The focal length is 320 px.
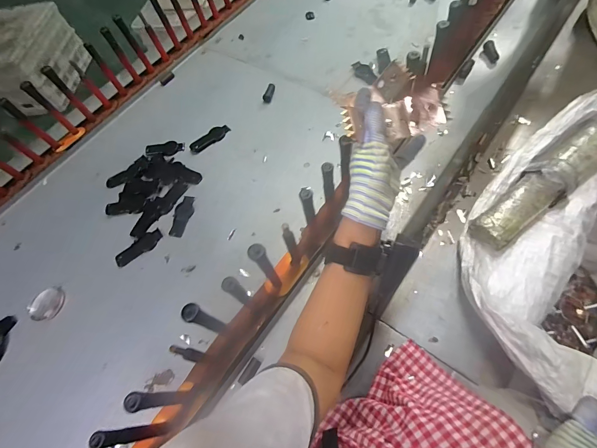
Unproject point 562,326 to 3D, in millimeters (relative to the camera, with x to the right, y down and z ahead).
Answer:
(907, 352, 1093)

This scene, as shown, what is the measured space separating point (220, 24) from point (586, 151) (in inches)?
38.27

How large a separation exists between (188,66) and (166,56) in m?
0.060

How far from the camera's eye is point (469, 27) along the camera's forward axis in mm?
670

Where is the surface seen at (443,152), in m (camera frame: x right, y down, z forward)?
(0.282, -0.140, 0.619)

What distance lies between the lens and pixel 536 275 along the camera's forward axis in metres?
0.650

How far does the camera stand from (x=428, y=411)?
1.684ft

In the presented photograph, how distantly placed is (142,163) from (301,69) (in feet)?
1.438

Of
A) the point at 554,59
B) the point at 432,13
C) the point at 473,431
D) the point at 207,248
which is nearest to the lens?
the point at 473,431

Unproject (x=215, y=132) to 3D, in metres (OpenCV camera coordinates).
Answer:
(-0.191, -0.210, 0.730)

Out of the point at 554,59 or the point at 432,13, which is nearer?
the point at 432,13

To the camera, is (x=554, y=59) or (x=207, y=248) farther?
(x=554, y=59)

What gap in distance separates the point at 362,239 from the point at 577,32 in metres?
1.133

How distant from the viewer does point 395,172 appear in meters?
0.403

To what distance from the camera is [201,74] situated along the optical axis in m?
0.837

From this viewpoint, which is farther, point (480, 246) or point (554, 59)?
point (554, 59)

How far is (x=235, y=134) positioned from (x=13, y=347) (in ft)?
1.916

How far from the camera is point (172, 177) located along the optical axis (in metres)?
0.685

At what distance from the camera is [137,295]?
586 mm

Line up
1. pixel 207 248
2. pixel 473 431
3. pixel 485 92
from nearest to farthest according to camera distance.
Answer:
1. pixel 473 431
2. pixel 207 248
3. pixel 485 92

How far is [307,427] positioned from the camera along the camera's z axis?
28.8cm

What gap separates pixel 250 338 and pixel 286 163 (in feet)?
1.159

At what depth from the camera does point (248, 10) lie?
36.46 inches
